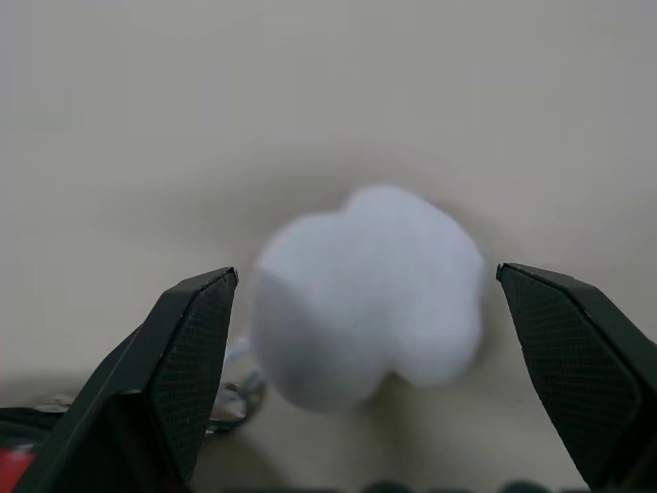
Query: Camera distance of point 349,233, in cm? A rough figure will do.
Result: The camera is 11 centimetres from point 349,233.
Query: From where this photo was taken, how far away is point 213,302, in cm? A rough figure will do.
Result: It's 8 centimetres away.
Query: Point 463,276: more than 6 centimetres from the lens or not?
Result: Yes
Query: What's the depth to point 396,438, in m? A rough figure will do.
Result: Maybe 0.10 metres.
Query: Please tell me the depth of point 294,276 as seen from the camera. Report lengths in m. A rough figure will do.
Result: Its depth is about 0.10 metres.
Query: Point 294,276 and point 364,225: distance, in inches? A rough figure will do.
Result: 1 inch
